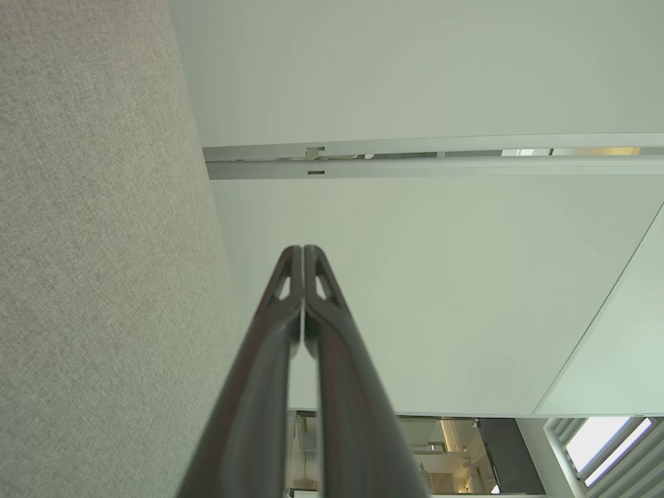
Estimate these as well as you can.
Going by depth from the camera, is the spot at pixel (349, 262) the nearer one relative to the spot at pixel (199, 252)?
No.
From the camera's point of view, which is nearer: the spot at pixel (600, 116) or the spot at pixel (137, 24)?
The spot at pixel (137, 24).
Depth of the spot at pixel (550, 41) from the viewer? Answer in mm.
568 millimetres.
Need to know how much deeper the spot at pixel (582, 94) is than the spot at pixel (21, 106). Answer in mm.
489 millimetres.
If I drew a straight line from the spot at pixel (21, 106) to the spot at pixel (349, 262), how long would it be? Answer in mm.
719 millimetres.
